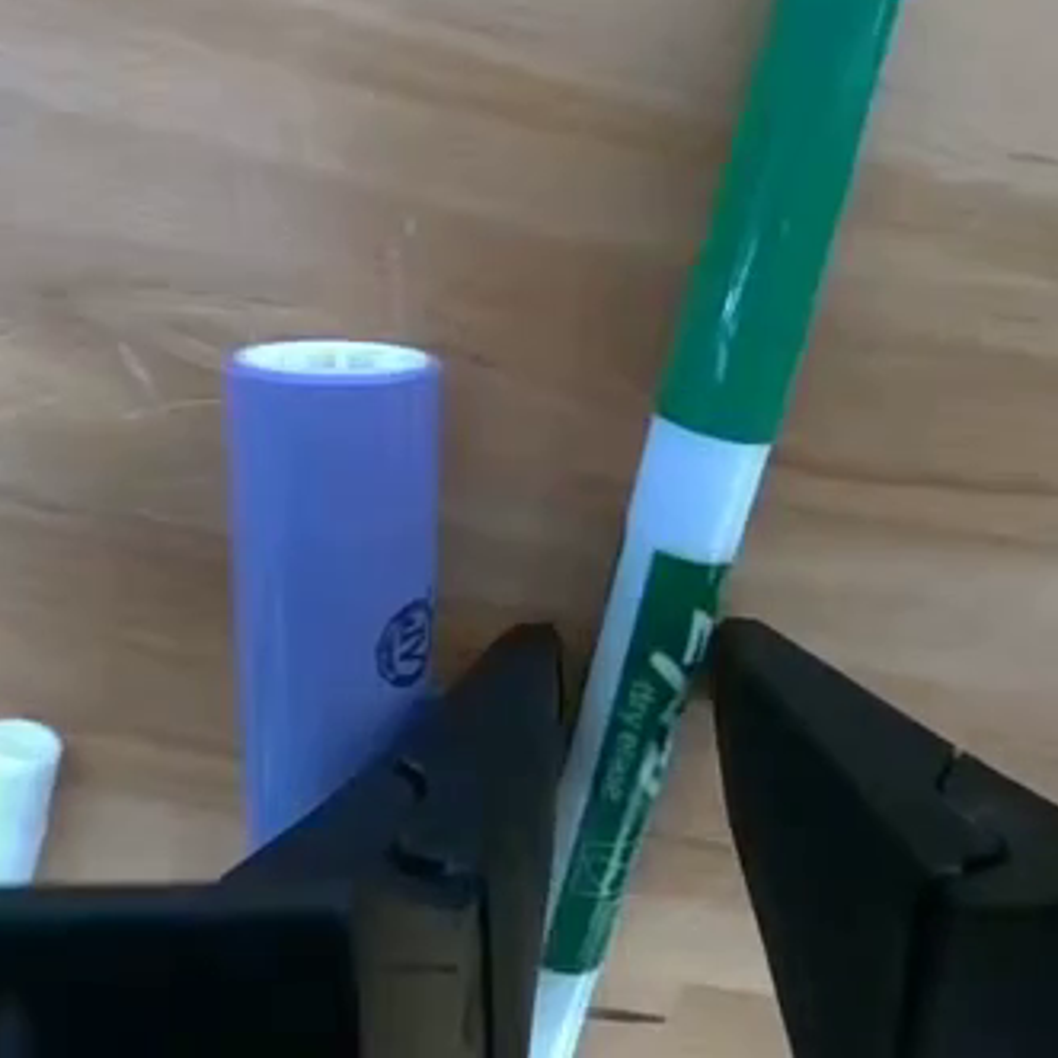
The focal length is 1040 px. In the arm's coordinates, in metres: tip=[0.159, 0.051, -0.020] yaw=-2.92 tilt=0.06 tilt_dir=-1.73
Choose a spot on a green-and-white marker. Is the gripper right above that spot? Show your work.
Green-and-white marker: pixel (736, 388)
Where the gripper would land: (643, 662)
Offset right in the image ≈ 0.005 m
Offset up in the image ≈ 0.032 m
Image right, in the arm's axes = (cos(yaw), sin(yaw)) = (cos(-2.92), sin(-2.92)) = (-0.976, -0.220)
Image up, in the arm's axes = (-sin(yaw), cos(yaw)) = (0.220, -0.976)
Move = offset right * image right + offset up * image up = 0.005 * (-0.976, -0.220) + 0.032 * (0.220, -0.976) = (0.002, -0.032) m
Target = tip + move = (0.159, 0.051) + (0.002, -0.032) = (0.161, 0.019) m
Distance to move = sqrt(0.002^2 + (-0.032)^2) = 0.032 m
Lined up (within 0.02 m)? 0.032 >= 0.02, so no
